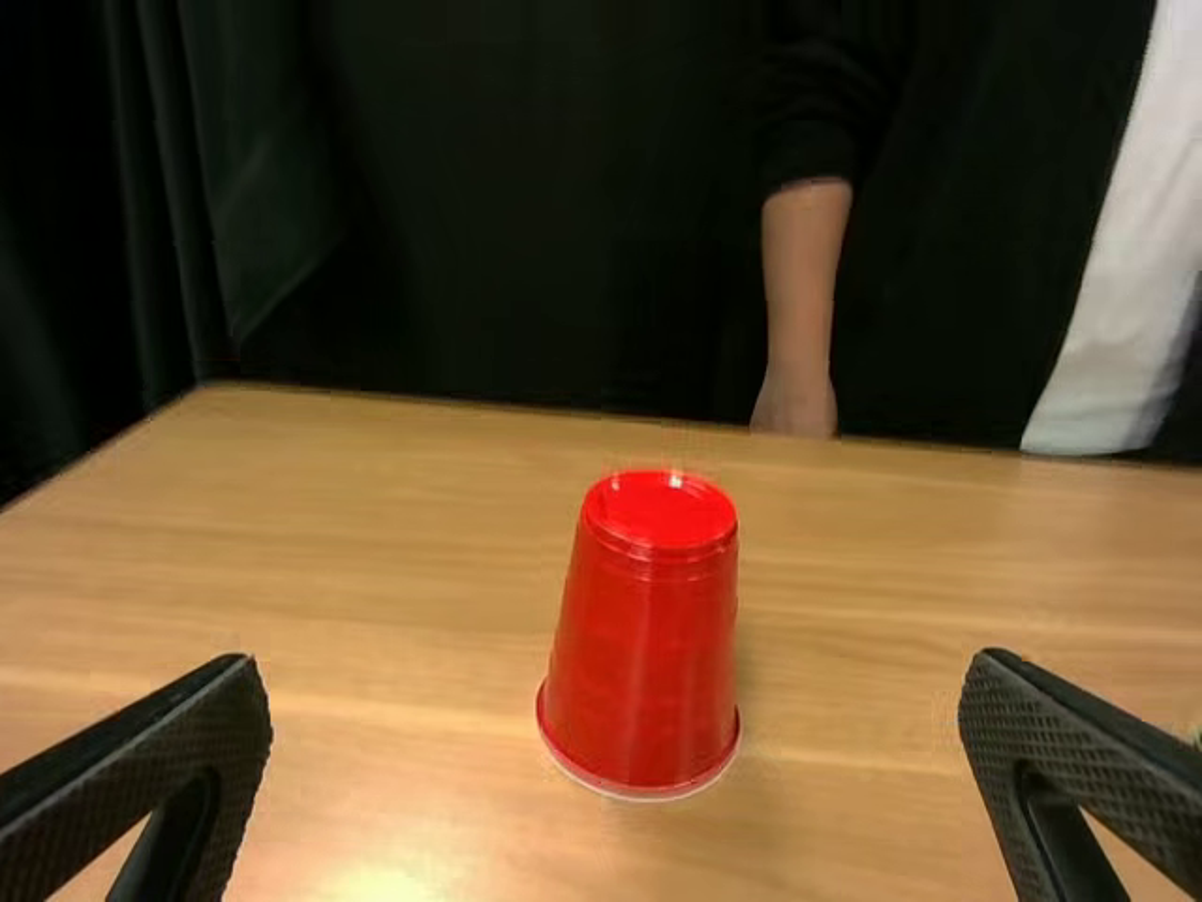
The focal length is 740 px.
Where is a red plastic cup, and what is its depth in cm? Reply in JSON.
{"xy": [635, 709], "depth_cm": 28.9}
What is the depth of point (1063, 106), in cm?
57.1
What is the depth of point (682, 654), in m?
0.28
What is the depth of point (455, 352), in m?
0.72
